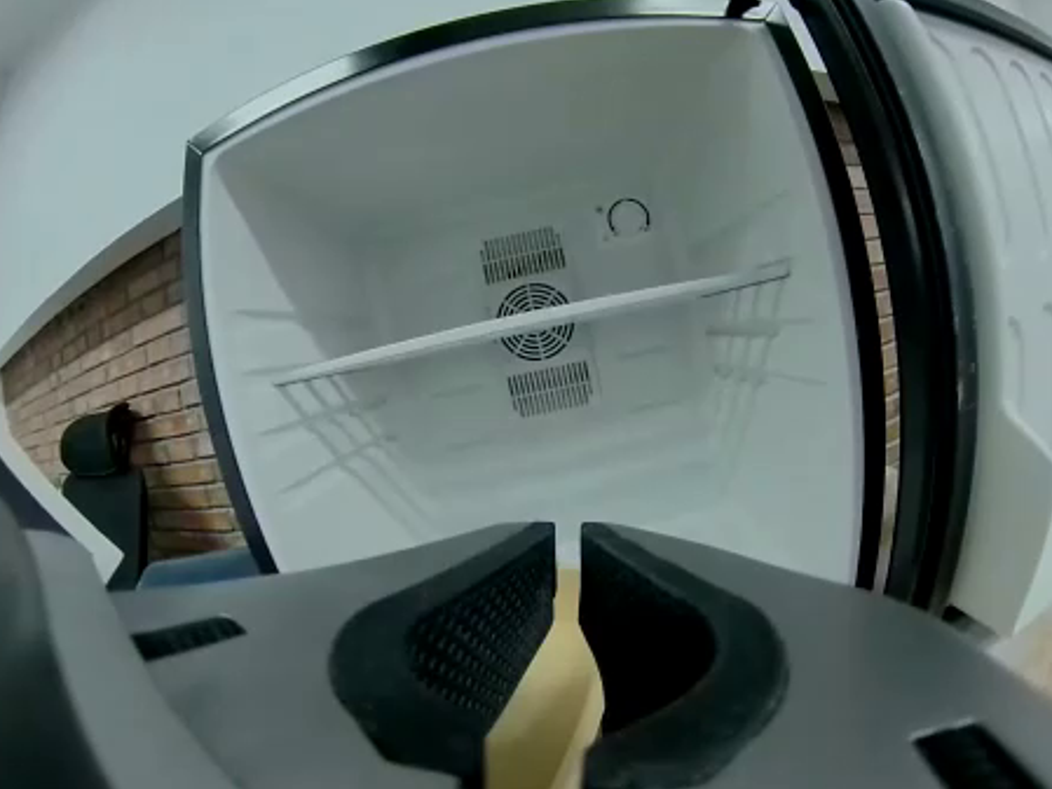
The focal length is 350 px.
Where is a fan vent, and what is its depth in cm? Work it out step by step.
Location: (551, 389)
Opposite edges: (512, 396), (591, 381)
Apparent size = √((591 − 512)² + (396 − 381)²) = 80 px
Actual size ≈ 9.0 cm
Distance = focal length × actual size ÷ apparent size = 350 × 9.0 ÷ 80 = 39.4 cm
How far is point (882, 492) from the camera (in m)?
0.179
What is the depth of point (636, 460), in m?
0.404
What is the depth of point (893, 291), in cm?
15.2
